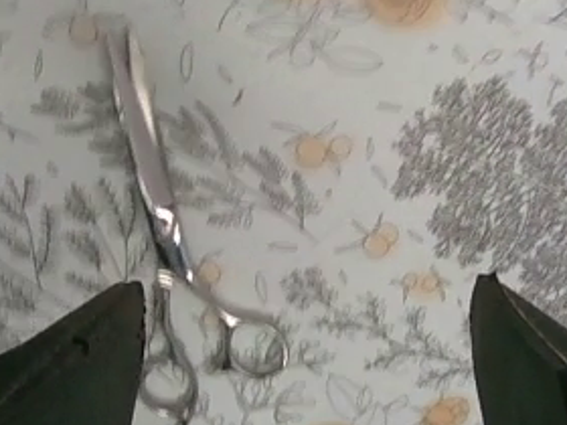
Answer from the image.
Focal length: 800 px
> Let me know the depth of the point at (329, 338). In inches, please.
12.7 in.
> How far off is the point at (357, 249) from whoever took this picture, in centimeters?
30.9 cm.
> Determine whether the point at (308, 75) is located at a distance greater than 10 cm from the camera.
Yes.
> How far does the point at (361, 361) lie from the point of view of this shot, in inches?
13.0 in.
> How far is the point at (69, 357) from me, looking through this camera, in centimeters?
10.5 cm.
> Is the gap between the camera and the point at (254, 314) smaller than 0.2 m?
No.
